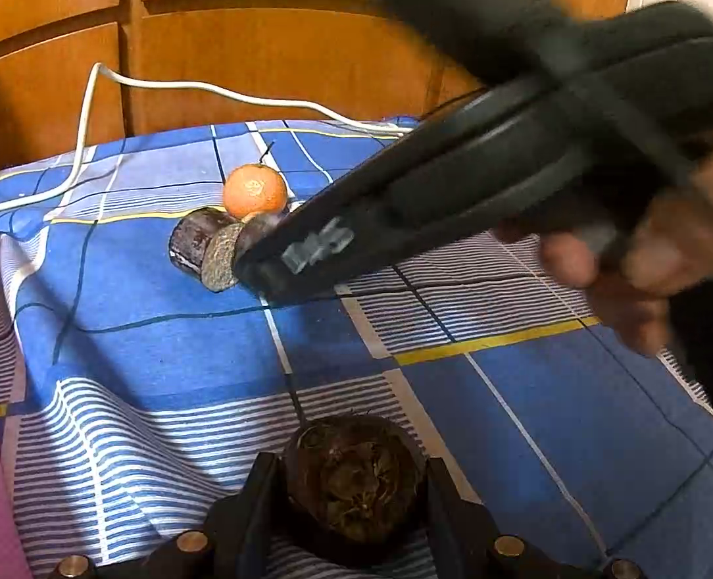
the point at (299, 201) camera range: 27.2 cm
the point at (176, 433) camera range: 12.0 cm
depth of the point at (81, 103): 34.1 cm
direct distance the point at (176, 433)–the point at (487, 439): 11.1 cm
